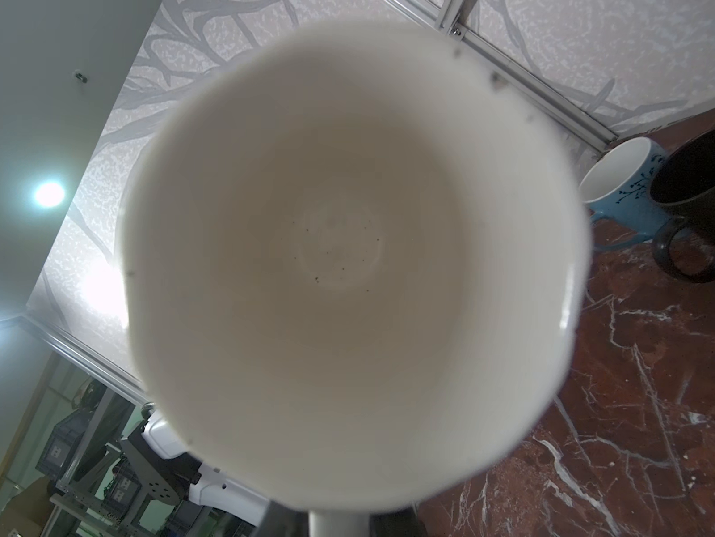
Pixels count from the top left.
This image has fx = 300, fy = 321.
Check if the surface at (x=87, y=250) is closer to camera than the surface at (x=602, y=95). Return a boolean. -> False
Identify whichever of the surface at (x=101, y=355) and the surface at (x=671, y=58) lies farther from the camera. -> The surface at (x=101, y=355).
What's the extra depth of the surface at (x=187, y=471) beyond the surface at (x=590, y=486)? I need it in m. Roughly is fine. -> 0.06m.
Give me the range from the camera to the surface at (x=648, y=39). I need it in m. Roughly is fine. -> 0.47m.
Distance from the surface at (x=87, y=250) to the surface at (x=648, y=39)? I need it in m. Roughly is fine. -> 1.12m.
